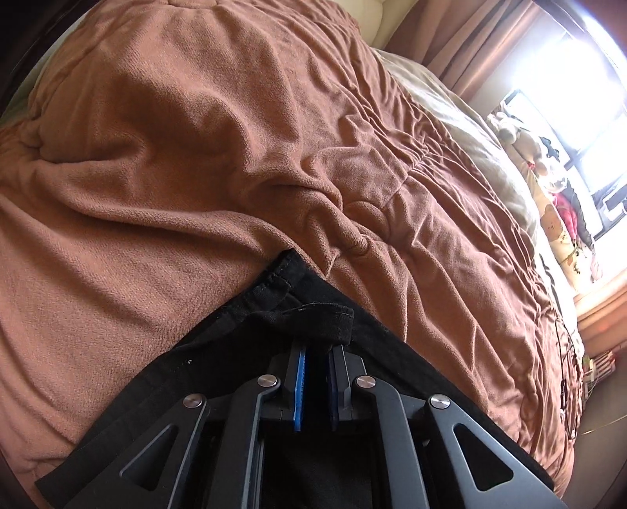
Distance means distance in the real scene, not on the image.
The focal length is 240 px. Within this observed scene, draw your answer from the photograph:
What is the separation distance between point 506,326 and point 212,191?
366 mm

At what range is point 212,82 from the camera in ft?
0.43

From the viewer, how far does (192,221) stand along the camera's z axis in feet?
0.46

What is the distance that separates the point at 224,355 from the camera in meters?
0.12

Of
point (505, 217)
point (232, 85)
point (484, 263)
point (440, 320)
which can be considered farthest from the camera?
point (505, 217)

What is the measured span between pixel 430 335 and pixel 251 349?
0.15 m

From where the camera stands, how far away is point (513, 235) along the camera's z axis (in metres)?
0.41

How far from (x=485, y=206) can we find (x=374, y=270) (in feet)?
1.36

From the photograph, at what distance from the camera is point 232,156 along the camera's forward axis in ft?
0.49

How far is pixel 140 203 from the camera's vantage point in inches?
5.26

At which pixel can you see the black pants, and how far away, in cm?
(235, 352), 11.7 cm

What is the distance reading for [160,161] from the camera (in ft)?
0.43

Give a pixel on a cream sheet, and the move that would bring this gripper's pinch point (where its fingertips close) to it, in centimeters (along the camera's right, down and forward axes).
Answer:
(470, 129), offset (46.2, -45.5, 37.6)

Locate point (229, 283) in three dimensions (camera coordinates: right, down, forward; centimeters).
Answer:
(-5.7, 0.8, 15.2)

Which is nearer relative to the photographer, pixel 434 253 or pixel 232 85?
pixel 232 85

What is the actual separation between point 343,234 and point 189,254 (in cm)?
11.6

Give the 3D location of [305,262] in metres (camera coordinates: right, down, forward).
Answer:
(-0.007, -0.006, 0.165)

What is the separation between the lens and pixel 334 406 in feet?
0.22

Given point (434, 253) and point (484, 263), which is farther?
point (484, 263)
